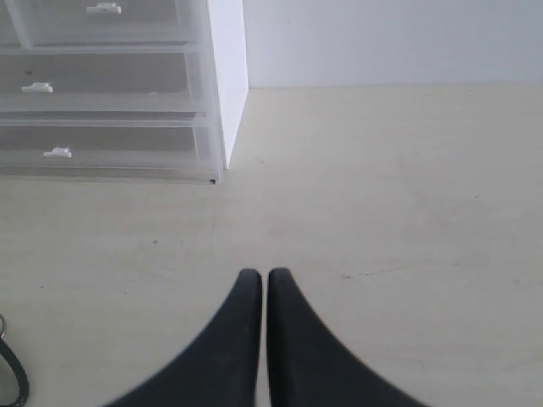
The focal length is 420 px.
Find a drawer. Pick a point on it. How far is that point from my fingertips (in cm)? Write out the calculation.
Where the fingertips would meet: at (268, 297), depth: about 12.0 cm
Drawer: at (52, 23), depth: about 38.8 cm
Ahead = object depth - fingertip depth = 38.8 - 12.0 = 26.8 cm
Right of the fingertips: about -20.0 cm
Down from the fingertips: about -18.2 cm
Straight-line distance = sqrt(ahead^2 + right^2 + down^2) = sqrt(26.8^2 + (-20.0)^2 + (-18.2)^2) = 38.1 cm
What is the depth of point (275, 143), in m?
0.524
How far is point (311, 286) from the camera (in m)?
0.335
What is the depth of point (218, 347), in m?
0.077
